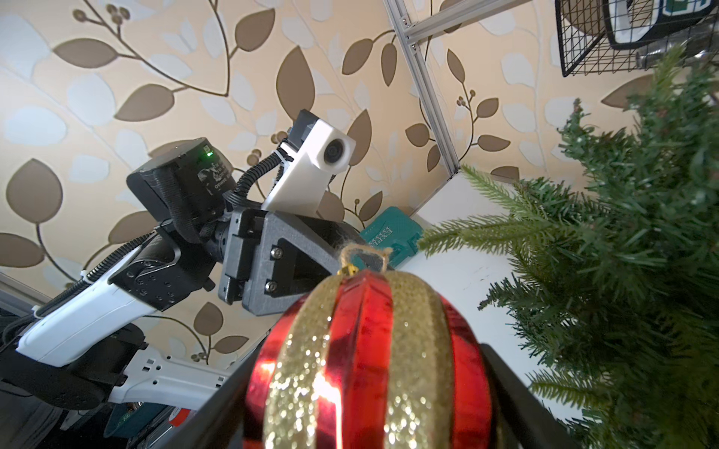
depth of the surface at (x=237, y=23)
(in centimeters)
54 cm.
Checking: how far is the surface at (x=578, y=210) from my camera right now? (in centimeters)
17 cm.
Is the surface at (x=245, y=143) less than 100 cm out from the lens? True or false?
True.
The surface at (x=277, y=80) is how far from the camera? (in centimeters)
61 cm.
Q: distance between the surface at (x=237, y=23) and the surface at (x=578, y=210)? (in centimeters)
68 cm.
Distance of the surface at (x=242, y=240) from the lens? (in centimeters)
18 cm.
